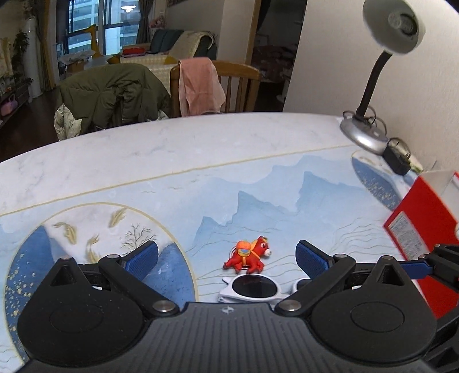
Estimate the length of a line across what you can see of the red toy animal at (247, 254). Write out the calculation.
Physical size ≈ 3.1 cm
Edge pixels: (234, 247), (260, 261)
Size in the image = √((260 - 234)² + (261 - 247)²) = 30 px
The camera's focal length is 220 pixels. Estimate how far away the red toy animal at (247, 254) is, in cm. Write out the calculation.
Distance = focal length × physical size / size in the image = 220 × 3.1 / 30 = 22.7 cm
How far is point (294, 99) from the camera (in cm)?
103.3
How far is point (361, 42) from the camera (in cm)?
57.1
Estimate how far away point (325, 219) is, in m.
0.279
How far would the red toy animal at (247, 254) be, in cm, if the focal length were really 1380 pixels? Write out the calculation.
Distance = focal length × physical size / size in the image = 1380 × 3.1 / 30 = 142.6 cm
